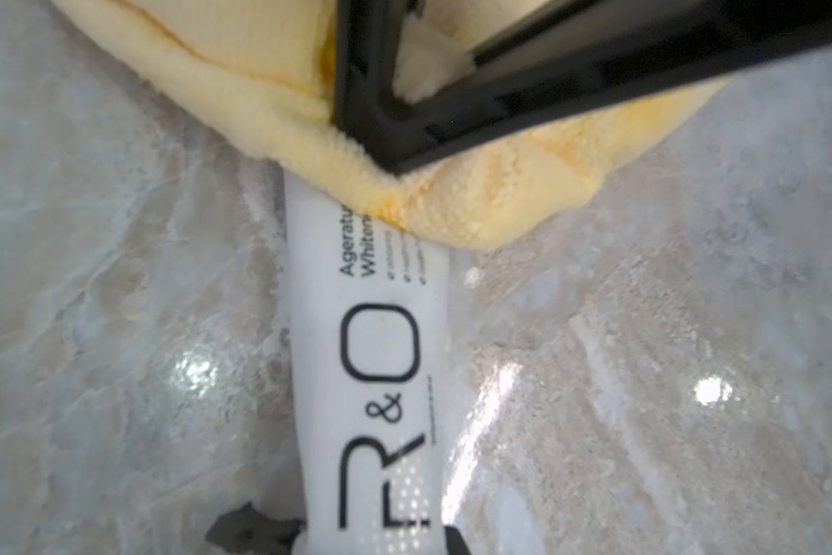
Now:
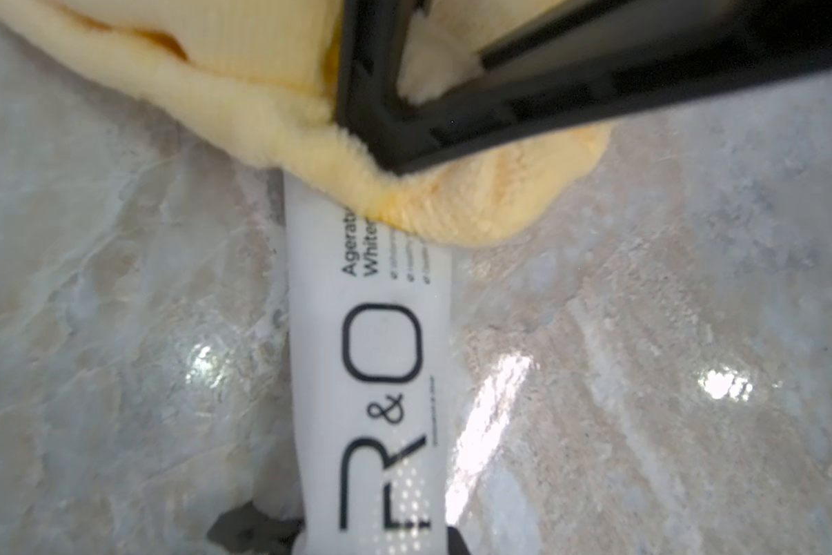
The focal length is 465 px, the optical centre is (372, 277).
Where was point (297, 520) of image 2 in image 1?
on the gripper
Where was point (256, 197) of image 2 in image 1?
[264, 215]
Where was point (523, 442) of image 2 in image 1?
[528, 459]
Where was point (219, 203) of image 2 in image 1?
[226, 221]
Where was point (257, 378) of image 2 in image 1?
[265, 397]
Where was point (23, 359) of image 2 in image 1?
[29, 378]
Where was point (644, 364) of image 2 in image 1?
[645, 380]
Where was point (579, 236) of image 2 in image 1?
[581, 253]
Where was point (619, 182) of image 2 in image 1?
[620, 200]
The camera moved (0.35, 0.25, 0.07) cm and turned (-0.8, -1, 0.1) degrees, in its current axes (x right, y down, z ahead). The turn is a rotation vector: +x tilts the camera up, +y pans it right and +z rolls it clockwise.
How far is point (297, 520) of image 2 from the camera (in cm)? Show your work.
Match in image 1: it moves with the camera, so can't triangulate
Depth by eye: about 9.9 cm
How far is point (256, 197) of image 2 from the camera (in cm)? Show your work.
Match in image 1: (264, 215)
Lens distortion: small
Corrected for the turn = (264, 215) rotated by (0.8, 1, -0.1) degrees = (272, 209)
Parallax in x = 272 - 256 = 16 px
Pixels from centre = 272 - 372 = -100 px
Depth = (focal length * move right - pixels from centre * move ahead) / parallax = (465 * 0.35 - (-100) * 0.07) / 16 = (162.75 - (-7)) / 16 = 169.75 / 16 = 10.6 cm
